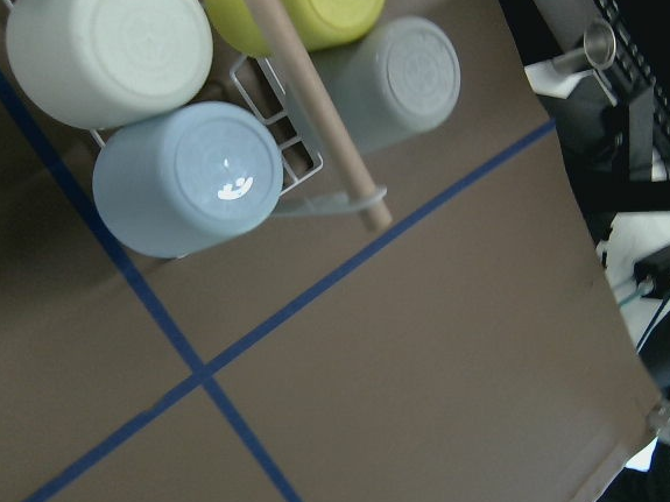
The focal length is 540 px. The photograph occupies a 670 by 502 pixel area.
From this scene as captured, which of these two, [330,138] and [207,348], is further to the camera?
[207,348]

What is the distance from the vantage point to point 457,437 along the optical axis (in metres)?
0.50

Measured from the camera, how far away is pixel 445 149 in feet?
1.56

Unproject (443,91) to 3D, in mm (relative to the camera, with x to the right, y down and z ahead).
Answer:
(55, -81, 273)

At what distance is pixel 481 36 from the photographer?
0.48 meters

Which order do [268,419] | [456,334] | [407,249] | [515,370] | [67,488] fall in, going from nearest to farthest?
[67,488] < [268,419] < [407,249] < [456,334] < [515,370]

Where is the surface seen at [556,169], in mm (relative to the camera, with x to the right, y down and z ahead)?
(221, -82, 538)

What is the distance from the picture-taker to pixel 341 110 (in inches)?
11.18

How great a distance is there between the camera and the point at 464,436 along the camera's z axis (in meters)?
0.50

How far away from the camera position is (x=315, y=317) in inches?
16.75

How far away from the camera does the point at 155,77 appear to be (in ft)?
0.68

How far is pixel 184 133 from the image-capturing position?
21.2cm

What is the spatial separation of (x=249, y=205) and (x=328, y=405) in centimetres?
25.4

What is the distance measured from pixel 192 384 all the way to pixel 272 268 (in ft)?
0.33

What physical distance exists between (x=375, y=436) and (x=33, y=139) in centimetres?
34.0

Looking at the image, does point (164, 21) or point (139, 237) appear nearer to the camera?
point (164, 21)

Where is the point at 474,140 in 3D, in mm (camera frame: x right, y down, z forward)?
(127, -101, 489)

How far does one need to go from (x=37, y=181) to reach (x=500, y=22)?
40.9 cm

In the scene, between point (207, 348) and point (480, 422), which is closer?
point (207, 348)

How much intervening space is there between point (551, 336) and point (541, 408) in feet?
0.24

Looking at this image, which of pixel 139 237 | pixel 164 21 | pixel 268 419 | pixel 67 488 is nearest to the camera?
pixel 164 21

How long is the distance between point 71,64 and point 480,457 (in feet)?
1.56

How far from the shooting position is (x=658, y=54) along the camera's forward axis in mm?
538
